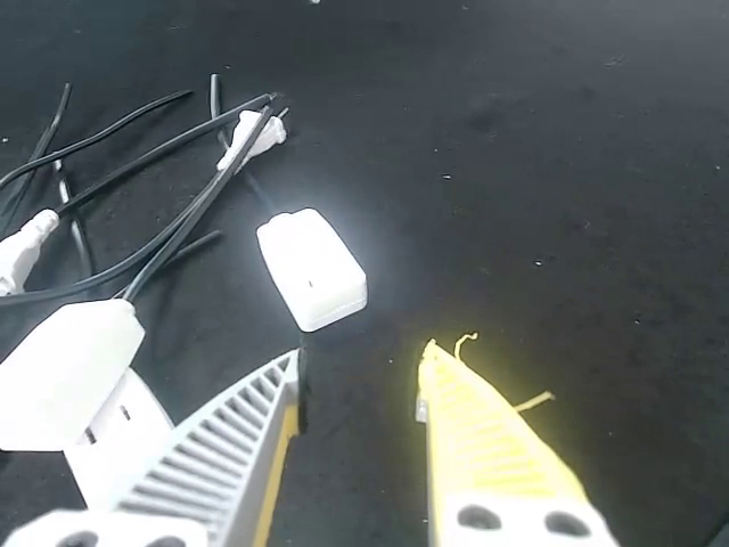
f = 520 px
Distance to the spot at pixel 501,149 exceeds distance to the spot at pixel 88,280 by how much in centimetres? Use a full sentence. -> Taking the spot at pixel 88,280 as the reference, the spot at pixel 501,149 is farther away by 6.5 centimetres.
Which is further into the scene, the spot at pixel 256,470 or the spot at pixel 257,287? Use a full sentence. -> Measured from the camera, the farther of the spot at pixel 256,470 and the spot at pixel 257,287 is the spot at pixel 257,287.
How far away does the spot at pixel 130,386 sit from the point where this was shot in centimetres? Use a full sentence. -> The camera depth at the spot at pixel 130,386 is 17.5 centimetres.
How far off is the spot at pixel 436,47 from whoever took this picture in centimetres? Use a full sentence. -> In this image, the depth of the spot at pixel 436,47 is roughly 33.9 centimetres.
